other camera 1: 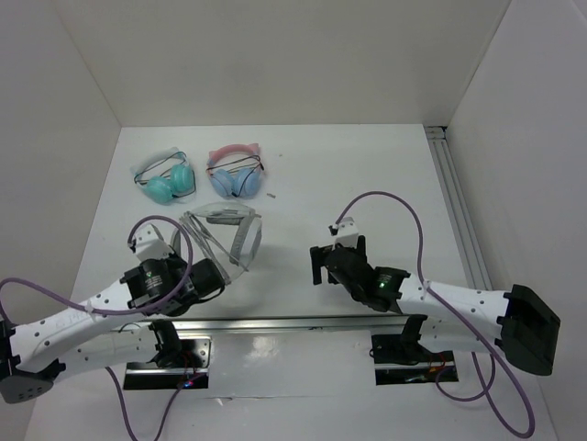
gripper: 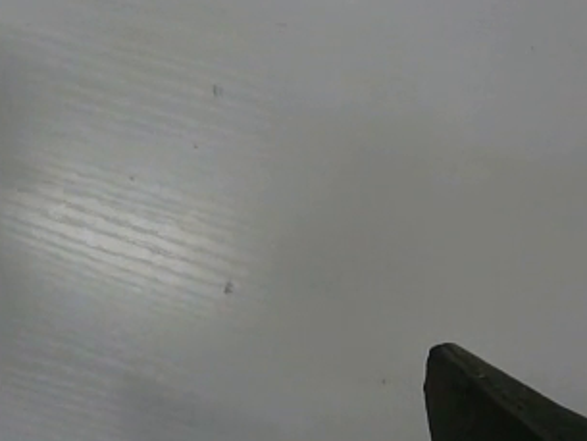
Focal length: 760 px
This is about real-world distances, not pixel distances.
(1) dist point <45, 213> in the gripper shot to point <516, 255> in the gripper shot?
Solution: 6 inches.
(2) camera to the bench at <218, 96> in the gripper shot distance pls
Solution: 9 inches.
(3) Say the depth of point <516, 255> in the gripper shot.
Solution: 9 inches.
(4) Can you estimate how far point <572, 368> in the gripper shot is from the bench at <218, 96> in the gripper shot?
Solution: 5 inches.
